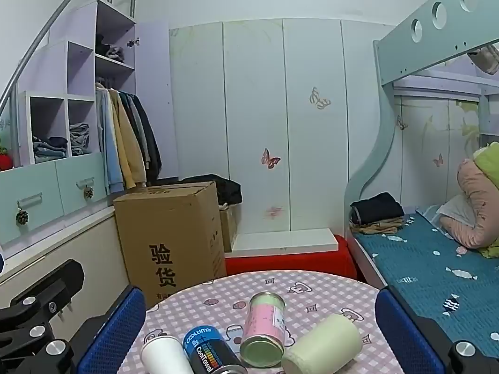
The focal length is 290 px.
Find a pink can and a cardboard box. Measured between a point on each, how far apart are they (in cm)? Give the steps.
Pink can: at (263, 347), depth ≈ 39.5 cm
Cardboard box: at (226, 212), depth ≈ 164.2 cm
Gap across the image ≈ 26.2 cm
Depth gap = 164.2 - 39.5 = 124.7 cm
Total distance = √(gap across the image² + depth gap²) = √(26.2² + 124.7²) = 127.4 cm
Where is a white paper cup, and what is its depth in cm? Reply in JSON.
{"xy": [164, 357], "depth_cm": 35.5}
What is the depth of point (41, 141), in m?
0.892
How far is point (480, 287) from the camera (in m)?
0.915
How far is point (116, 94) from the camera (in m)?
1.360
